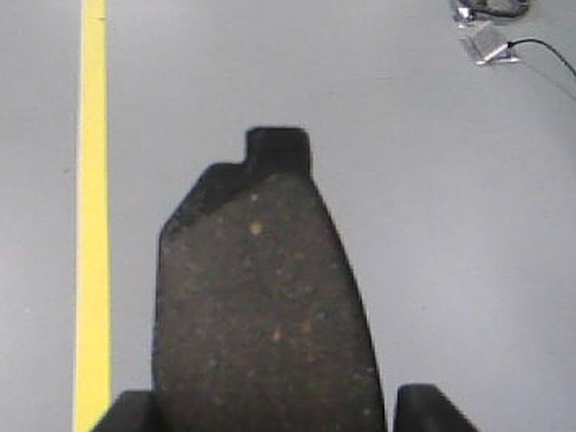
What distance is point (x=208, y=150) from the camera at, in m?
1.641 meters
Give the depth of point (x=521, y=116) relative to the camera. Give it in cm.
180.9 centimeters
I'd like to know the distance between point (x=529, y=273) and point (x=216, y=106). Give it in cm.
74.0 centimeters
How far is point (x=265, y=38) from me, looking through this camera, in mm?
1935 millimeters
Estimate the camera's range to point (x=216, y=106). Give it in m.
1.742 meters
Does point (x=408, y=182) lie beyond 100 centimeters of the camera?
yes
